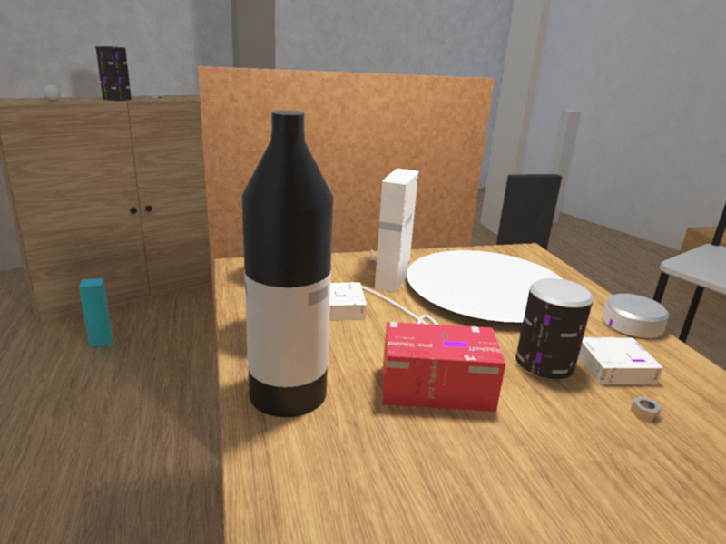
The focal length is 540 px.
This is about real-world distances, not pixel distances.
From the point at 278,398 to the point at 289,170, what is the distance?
0.787 ft

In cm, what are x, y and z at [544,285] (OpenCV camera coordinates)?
(22.2, 1.6, 66.2)

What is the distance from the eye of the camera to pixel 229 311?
0.782 m

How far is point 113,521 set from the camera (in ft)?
4.374

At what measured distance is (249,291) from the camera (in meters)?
0.535

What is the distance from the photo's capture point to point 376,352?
70.5 centimetres

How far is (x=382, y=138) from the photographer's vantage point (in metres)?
1.254

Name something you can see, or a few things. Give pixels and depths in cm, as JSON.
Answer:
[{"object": "bottle", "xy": [287, 273], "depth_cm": 50.8}, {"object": "can", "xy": [635, 315], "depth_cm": 76.6}, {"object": "box", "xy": [396, 229], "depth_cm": 82.6}]

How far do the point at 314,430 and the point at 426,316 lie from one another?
0.290 m

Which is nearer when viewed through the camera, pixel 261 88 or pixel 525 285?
pixel 525 285

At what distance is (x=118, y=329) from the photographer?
2149mm

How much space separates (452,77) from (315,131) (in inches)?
13.41

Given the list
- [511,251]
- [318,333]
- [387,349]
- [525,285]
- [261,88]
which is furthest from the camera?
[261,88]

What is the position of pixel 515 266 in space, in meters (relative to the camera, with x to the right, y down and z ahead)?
(0.272, -0.011, 0.966)

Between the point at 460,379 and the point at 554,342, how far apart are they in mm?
136

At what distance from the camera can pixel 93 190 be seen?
2.097 metres

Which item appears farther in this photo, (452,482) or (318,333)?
(318,333)

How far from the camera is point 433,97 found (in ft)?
4.087
